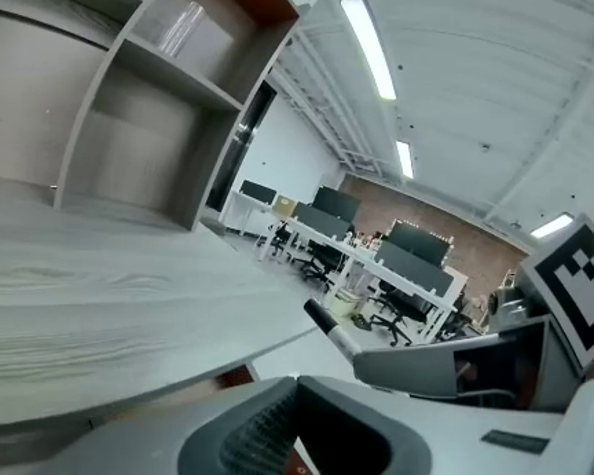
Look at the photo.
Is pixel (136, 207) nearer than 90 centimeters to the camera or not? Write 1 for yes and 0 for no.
1
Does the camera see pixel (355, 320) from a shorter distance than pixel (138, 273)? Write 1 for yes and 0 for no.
0
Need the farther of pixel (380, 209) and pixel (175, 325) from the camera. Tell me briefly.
Pixel (380, 209).
